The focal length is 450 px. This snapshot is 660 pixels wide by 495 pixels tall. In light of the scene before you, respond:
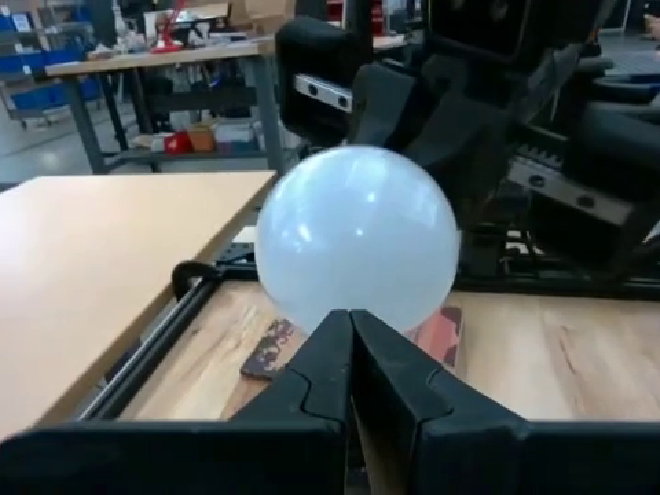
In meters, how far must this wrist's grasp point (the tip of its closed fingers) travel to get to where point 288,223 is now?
0.034

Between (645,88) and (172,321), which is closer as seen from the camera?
(172,321)

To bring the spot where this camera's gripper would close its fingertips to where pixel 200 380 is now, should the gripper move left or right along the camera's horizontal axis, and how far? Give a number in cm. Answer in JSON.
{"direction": "left", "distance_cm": 14.7}

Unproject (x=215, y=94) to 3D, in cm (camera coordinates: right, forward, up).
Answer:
(-72.7, 277.5, 96.5)

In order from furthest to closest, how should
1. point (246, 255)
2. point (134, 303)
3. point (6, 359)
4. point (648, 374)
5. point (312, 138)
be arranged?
point (246, 255), point (134, 303), point (6, 359), point (648, 374), point (312, 138)

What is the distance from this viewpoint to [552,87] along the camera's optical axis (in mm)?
238

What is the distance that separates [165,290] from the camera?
63.6 centimetres

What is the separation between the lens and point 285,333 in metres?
0.524

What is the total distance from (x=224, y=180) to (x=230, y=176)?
2.5cm

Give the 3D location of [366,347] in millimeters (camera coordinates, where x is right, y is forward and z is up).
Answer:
(7, 84, -19)

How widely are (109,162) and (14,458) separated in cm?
320.2

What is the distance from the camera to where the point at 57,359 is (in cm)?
51.0

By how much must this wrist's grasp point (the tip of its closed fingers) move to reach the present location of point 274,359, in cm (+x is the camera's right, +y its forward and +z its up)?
(-6.7, 37.6, -10.3)

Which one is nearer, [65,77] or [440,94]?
[440,94]

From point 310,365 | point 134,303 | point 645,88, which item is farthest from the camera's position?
point 645,88

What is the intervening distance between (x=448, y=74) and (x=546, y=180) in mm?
61

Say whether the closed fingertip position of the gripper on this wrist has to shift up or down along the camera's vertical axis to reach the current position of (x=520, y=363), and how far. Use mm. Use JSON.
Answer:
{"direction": "down", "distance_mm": 99}

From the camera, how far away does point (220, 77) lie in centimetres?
288.9

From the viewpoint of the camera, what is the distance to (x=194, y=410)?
0.438m

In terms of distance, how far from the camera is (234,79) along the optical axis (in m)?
2.867

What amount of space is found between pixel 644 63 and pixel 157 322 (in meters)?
1.033

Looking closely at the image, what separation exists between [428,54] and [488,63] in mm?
27

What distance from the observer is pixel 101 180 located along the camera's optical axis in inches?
45.20

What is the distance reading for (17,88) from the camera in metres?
4.930

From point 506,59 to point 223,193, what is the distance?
848 mm

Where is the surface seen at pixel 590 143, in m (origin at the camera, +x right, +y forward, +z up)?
(0.098, 0.172, 0.039)
